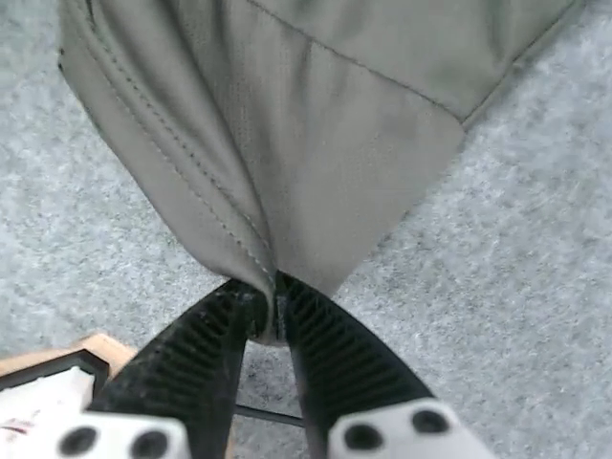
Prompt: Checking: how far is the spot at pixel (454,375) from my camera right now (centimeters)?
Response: The spot at pixel (454,375) sits about 20.7 cm away.

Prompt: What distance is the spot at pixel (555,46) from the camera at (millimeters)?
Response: It's roughly 163 mm from the lens.

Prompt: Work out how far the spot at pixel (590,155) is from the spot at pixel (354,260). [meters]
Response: Around 0.105 m.

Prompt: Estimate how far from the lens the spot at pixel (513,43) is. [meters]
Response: About 0.161 m from the camera.

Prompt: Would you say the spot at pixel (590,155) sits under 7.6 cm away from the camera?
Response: No.

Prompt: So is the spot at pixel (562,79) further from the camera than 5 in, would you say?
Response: Yes.

